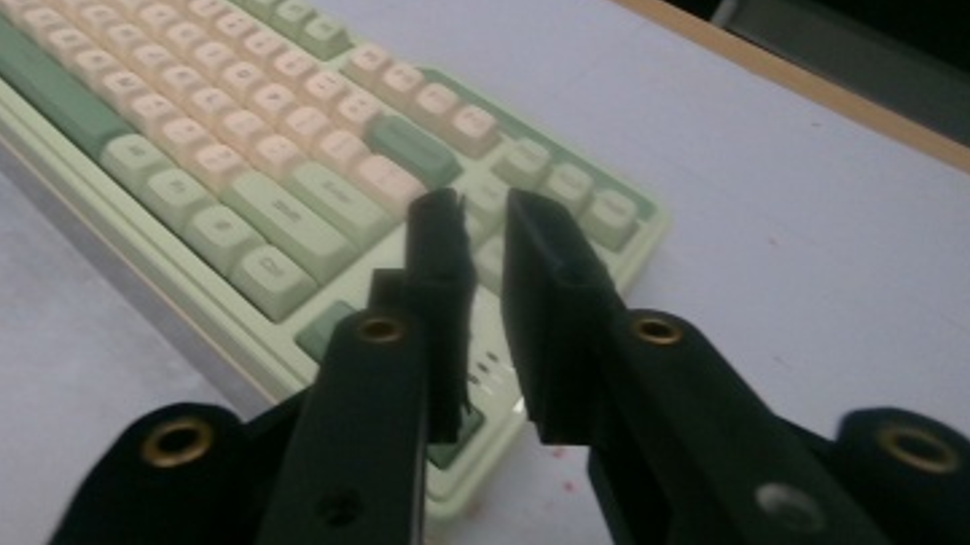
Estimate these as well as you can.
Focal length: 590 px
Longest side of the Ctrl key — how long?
Around 2 cm long.
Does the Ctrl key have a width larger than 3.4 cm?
No
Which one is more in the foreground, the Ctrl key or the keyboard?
The closer one is the Ctrl key.
